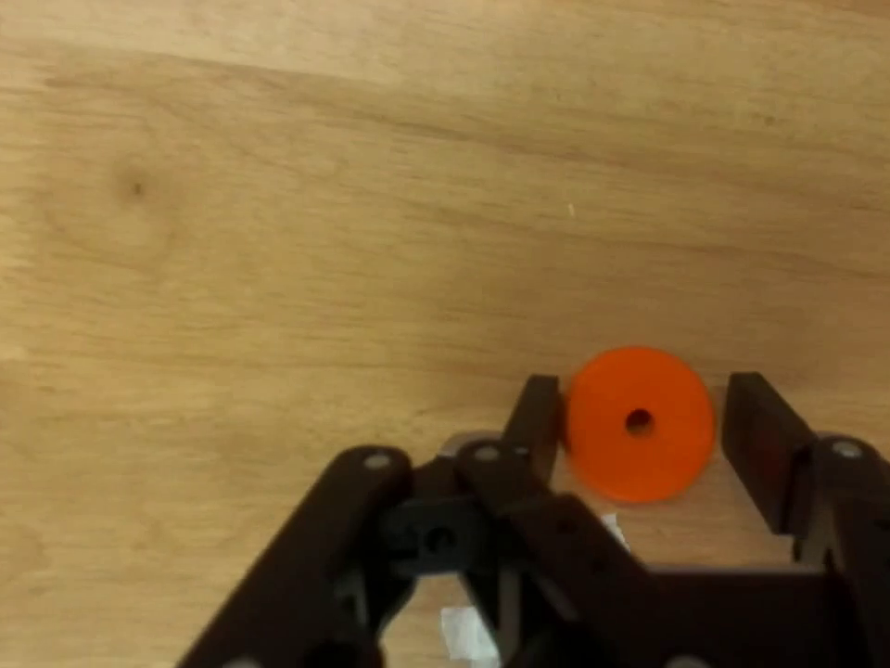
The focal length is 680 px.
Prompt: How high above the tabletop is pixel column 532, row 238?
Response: 0.000 m

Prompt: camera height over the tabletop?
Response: 0.167 m

